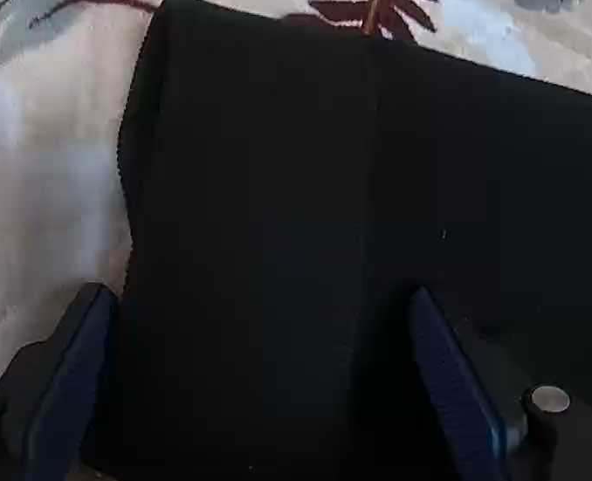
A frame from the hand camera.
how far away is pixel [344, 205] from the camera in this shot
12.1 cm
Is pixel [465, 165] or pixel [186, 398] the nearer one?
pixel [186, 398]
quick q: pixel [526, 14] farther from cam than pixel [56, 229]?
yes
distance from camera to pixel [303, 133]?
12.3 cm
